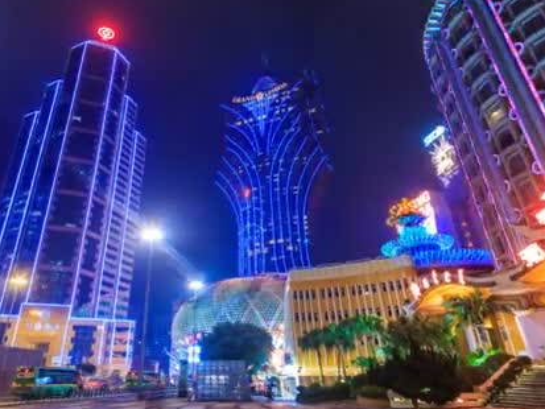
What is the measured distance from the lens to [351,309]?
244 ft

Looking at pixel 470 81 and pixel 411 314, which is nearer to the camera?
pixel 411 314

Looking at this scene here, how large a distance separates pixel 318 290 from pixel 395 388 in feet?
199

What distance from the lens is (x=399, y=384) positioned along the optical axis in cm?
1825

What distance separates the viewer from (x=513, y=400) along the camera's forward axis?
77.6 feet

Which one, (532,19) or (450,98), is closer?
(532,19)

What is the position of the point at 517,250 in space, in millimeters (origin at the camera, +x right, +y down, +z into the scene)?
(28684, 5510, 45071)

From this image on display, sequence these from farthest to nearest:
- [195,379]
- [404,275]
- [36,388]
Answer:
[404,275]
[195,379]
[36,388]

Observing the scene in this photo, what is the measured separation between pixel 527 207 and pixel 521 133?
9791 millimetres

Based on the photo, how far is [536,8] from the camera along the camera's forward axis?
4909 centimetres

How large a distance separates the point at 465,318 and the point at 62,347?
78.9 m

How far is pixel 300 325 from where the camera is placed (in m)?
75.7

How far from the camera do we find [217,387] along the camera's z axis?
1279 inches

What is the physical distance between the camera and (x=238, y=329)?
219 ft

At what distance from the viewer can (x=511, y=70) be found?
48.9 m

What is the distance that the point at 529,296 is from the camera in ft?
118

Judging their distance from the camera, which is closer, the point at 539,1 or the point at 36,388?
the point at 36,388

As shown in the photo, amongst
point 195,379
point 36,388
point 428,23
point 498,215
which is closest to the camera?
point 36,388

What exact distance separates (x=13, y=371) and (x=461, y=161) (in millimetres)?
68051

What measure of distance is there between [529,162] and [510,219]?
285 inches

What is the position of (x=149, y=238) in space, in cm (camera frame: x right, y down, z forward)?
(-759, 207, 2020)

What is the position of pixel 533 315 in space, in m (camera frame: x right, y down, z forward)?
(23.70, 10.37, 35.01)

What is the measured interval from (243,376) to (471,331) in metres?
27.1
